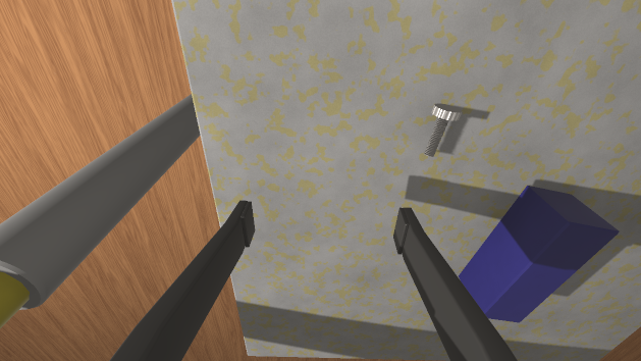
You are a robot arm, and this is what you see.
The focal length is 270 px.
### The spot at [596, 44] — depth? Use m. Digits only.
0.177

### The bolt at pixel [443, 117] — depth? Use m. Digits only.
0.186

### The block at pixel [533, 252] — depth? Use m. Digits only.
0.219

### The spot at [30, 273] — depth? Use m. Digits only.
0.283

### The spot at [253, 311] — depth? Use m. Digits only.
0.345

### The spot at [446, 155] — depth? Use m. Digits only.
0.222

